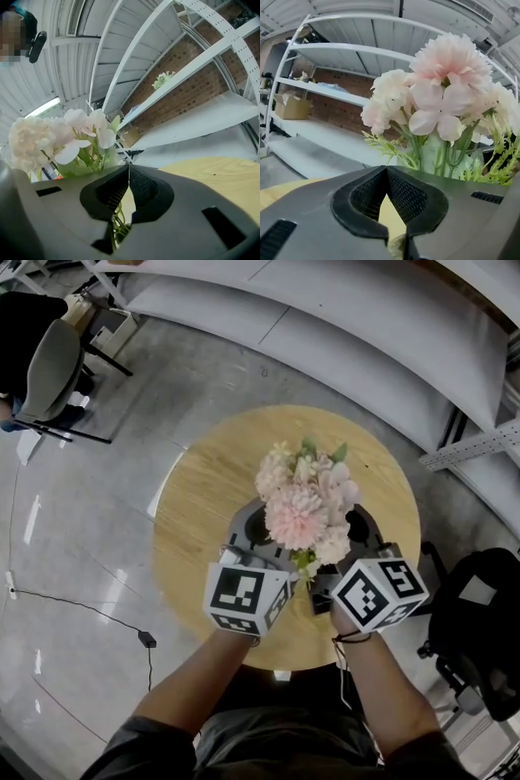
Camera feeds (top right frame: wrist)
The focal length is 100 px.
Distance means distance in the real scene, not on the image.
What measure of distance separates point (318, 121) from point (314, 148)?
40.9 cm

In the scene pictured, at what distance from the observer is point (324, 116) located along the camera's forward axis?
4.238ft

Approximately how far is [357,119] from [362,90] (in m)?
0.419

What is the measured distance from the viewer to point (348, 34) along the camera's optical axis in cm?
84.1

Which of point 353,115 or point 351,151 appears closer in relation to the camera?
point 351,151

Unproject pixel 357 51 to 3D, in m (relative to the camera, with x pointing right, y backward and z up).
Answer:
(-0.294, -0.672, 0.705)

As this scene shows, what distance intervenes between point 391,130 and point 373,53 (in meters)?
0.964

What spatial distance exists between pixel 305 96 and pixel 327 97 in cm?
43.6

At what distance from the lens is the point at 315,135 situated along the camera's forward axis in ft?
2.391

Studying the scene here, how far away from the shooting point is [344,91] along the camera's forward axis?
80.4 cm

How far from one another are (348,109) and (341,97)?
68.8 cm

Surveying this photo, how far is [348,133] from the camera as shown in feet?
3.916

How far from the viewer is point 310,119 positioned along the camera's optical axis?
1.082 m

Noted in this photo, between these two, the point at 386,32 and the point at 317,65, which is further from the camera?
the point at 317,65

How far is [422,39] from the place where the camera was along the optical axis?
0.742 metres

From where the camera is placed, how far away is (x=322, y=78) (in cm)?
120.9

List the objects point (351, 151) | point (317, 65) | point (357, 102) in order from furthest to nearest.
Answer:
point (317, 65) → point (351, 151) → point (357, 102)

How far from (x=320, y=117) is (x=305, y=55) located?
0.949 m

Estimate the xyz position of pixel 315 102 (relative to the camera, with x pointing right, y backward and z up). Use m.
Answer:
(-1.213, -1.253, 0.430)

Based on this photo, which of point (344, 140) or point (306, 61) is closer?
point (344, 140)

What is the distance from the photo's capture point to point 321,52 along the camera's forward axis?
699 mm

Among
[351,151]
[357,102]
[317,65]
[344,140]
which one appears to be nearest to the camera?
[357,102]

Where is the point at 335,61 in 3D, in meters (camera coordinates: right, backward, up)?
(-0.679, -0.908, 0.848)
